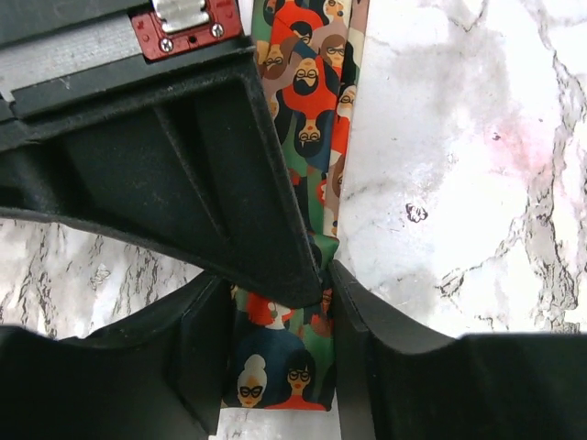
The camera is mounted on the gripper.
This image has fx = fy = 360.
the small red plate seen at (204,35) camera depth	0.070 m.
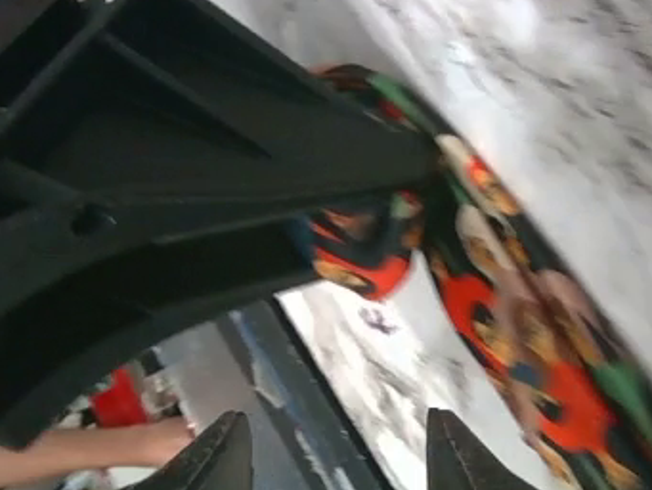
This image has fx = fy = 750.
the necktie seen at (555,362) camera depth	0.165 m.
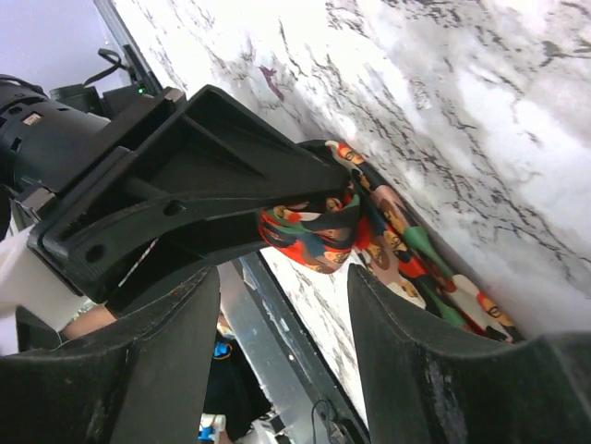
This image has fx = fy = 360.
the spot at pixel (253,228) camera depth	0.195 m.
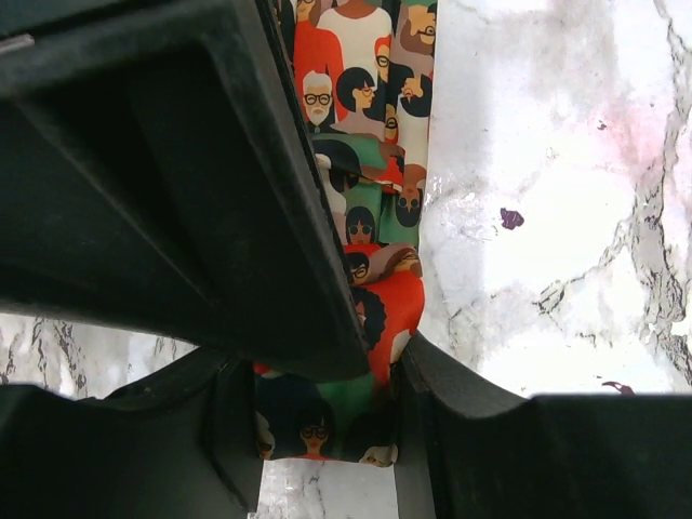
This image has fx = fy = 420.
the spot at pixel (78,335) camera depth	0.151 m.
